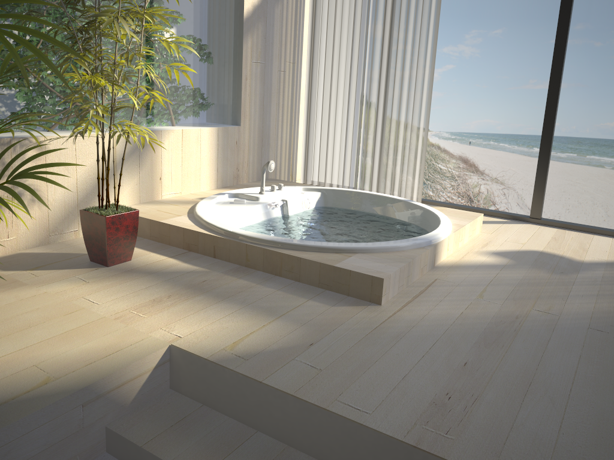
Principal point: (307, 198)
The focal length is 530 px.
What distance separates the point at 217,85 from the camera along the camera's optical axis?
12.9 feet

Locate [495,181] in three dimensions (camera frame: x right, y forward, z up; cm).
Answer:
(488, 1374, 43)

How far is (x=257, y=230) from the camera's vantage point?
3.32 m

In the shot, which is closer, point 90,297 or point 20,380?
point 20,380

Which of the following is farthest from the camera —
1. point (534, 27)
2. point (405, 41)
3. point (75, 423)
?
point (534, 27)

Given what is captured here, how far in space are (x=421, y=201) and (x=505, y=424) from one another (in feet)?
9.46

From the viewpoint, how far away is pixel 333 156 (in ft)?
15.4

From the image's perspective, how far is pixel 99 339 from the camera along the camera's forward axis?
1.89 metres

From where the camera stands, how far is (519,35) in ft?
42.5

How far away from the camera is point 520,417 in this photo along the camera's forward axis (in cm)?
156

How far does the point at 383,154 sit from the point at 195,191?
1.61m

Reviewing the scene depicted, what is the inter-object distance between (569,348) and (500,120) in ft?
40.5

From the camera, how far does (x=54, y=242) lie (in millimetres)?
2952

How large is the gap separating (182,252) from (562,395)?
76.4 inches

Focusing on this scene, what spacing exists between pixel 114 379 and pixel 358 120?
332 centimetres

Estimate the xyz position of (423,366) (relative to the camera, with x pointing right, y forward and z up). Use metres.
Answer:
(0.40, 1.82, -0.58)

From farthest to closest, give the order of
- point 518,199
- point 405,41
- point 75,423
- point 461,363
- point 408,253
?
1. point 518,199
2. point 405,41
3. point 408,253
4. point 461,363
5. point 75,423

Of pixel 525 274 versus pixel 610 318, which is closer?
pixel 610 318

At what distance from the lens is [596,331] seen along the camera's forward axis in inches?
85.6

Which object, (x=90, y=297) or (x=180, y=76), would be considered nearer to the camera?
(x=90, y=297)

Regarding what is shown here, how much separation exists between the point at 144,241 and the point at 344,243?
1186mm

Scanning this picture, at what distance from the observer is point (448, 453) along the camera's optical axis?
1389 millimetres

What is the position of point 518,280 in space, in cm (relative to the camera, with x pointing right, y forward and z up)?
(109, 274, -42)
